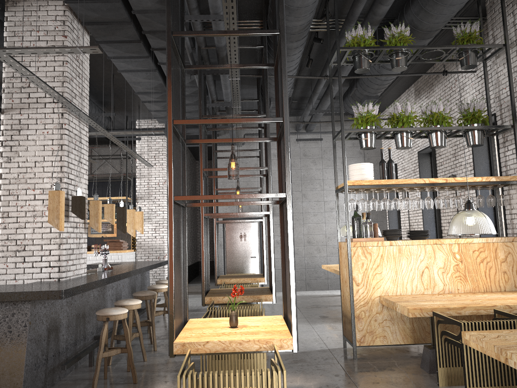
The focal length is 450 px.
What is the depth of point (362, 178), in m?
6.051
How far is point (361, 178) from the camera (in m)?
6.056
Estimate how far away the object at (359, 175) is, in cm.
608.0
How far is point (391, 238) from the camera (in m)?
5.957
